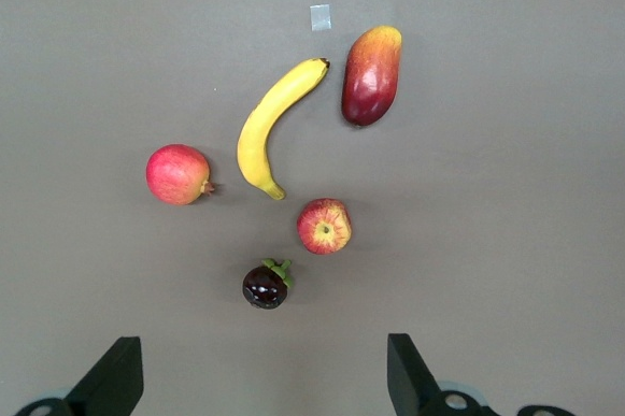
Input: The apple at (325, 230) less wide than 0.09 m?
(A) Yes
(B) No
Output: (A)
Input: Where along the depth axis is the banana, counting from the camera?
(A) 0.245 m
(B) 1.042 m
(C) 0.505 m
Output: (C)
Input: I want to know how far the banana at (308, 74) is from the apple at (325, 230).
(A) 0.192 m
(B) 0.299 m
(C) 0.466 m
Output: (A)
